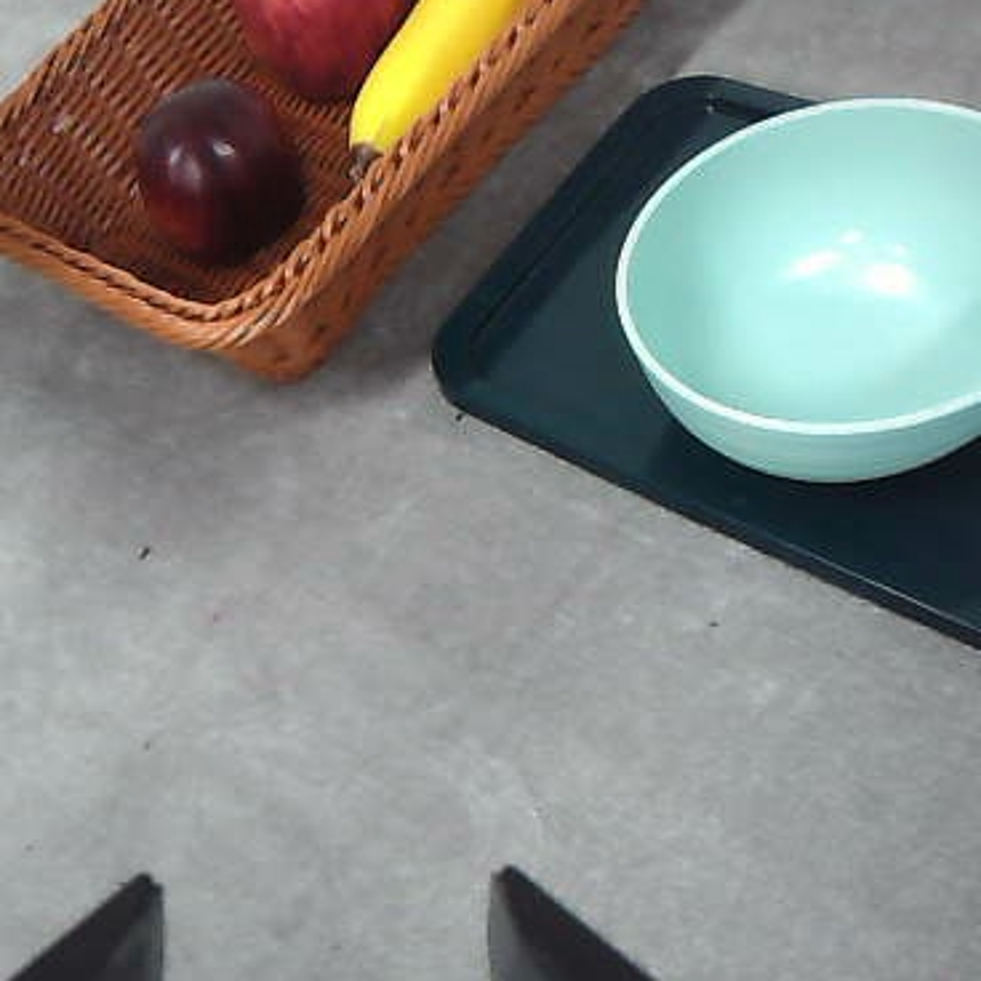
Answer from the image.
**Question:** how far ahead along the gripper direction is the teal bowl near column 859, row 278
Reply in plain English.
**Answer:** About 11.5 inches along the axis.

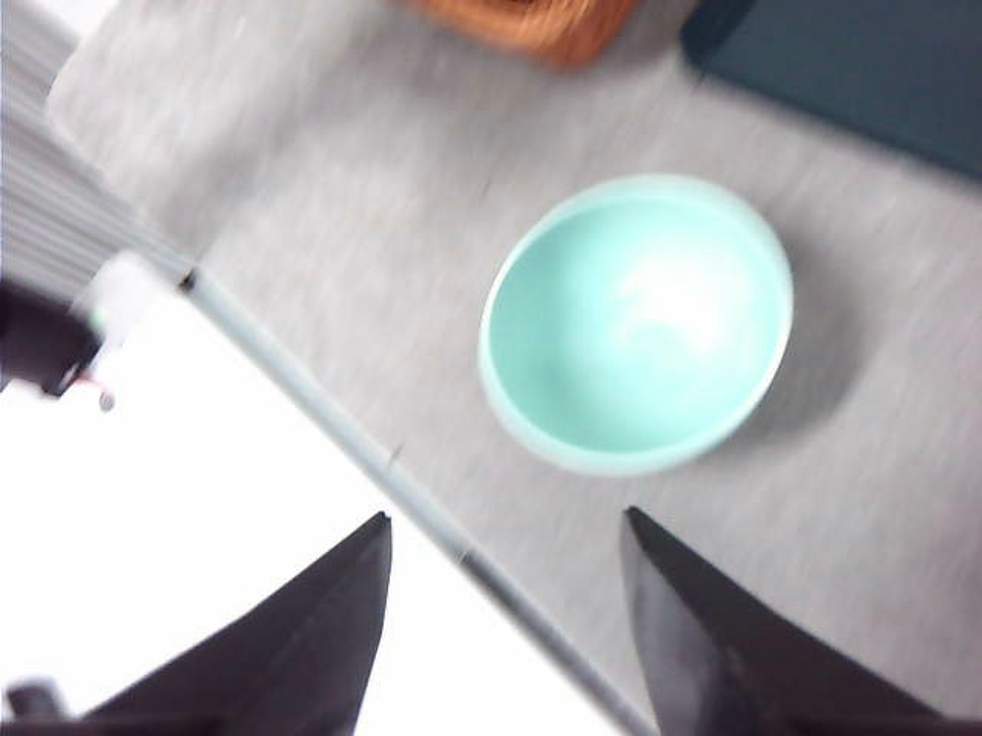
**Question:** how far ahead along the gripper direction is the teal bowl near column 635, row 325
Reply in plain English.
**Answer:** About 8.0 inches along the axis.

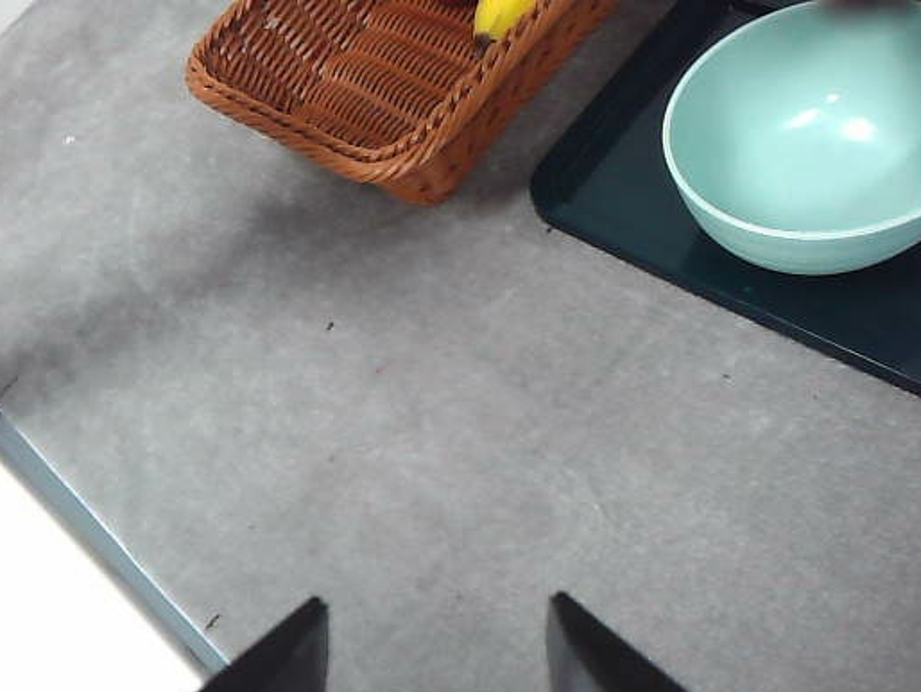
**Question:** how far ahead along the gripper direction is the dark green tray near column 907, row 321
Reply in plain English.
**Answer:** About 8.2 inches along the axis.

